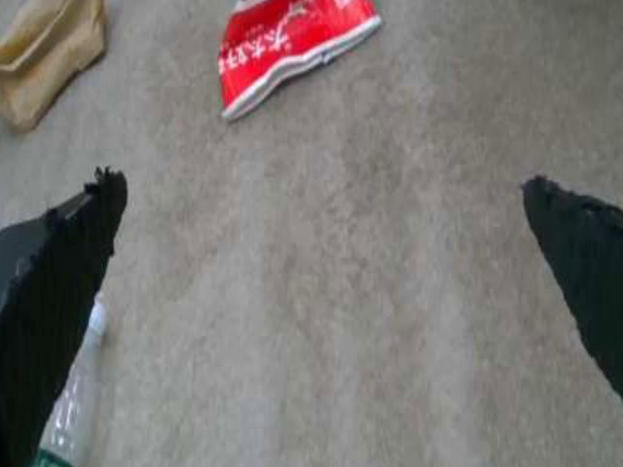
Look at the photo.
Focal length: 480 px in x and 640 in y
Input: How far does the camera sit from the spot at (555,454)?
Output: The spot at (555,454) sits about 29.3 cm away.
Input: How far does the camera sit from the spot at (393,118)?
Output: The spot at (393,118) sits about 41.7 cm away.
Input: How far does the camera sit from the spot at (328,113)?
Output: The spot at (328,113) sits about 43.8 cm away.
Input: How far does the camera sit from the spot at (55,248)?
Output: The spot at (55,248) sits about 8.5 cm away.
